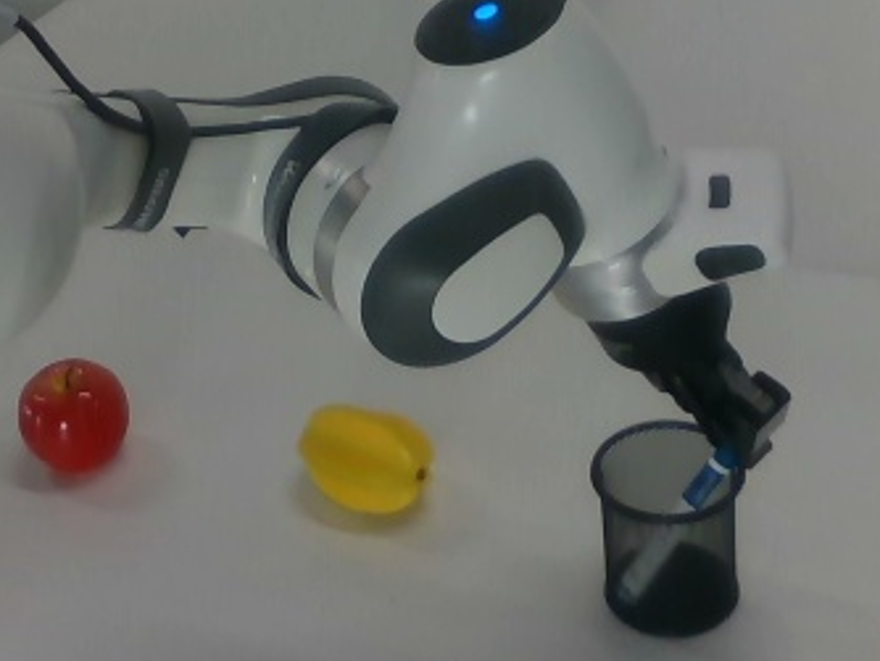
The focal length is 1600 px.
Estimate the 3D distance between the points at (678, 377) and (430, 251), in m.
0.226
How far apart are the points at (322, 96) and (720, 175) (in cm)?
19.8
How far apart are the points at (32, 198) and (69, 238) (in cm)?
2.8
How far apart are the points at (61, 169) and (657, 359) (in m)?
0.356
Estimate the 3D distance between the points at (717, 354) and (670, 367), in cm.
2.6
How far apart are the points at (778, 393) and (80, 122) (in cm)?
39.2
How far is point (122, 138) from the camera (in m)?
0.714
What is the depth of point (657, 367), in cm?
83.1
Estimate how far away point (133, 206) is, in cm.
73.7
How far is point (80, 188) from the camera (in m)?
0.616
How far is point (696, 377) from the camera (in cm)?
85.4
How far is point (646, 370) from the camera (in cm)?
83.5
